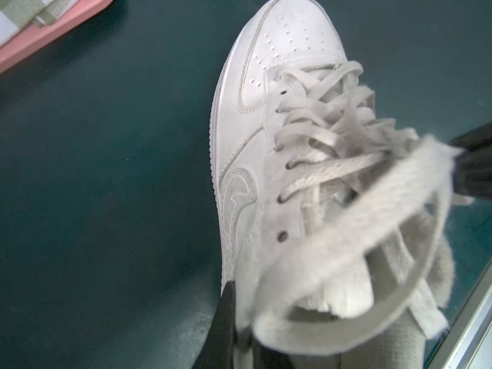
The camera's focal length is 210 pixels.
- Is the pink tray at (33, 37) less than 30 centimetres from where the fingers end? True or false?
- True.
